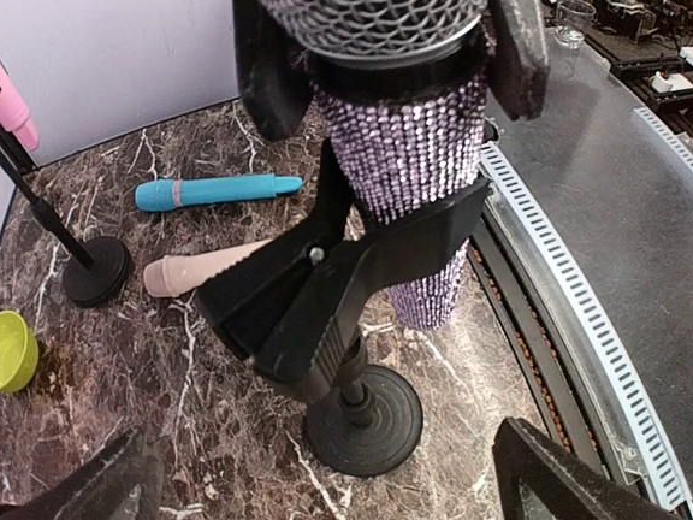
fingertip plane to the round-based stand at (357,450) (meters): 0.168
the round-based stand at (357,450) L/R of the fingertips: right
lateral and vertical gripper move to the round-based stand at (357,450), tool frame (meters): right 0.031, down 0.232
